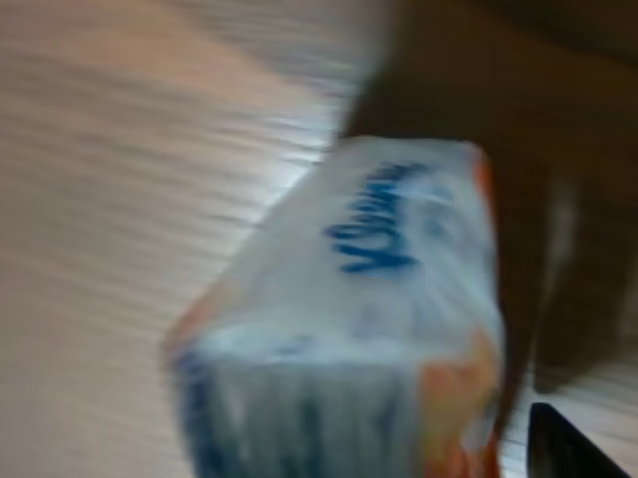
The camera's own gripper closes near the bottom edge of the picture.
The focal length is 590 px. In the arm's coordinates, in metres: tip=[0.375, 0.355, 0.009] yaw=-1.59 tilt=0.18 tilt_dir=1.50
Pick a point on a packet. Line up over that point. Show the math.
Packet: pixel (333, 351)
Spot straight below the gripper: (406, 395)
Gap right in the picture ≈ -0.004 m
Gap up in the picture ≈ 0.033 m
Picture right, in the arm's axes = (cos(yaw), sin(yaw)) = (cos(-1.59), sin(-1.59)) = (-0.019, -1.000)
Picture up, in the arm's axes = (-sin(yaw), cos(yaw)) = (1.000, -0.019)
Move = gap right × picture right + gap up × picture up = -0.004 × (-0.019, -1.000) + 0.033 × (1.000, -0.019) = (0.033, 0.003) m
Target = tip + move = (0.375, 0.355) + (0.033, 0.003) = (0.408, 0.358) m
Length of the move = √(0.033² + 0.003²) = 0.033 m
Lined up before the move (within 0.02 m)? 0.033 ≥ 0.02, so no
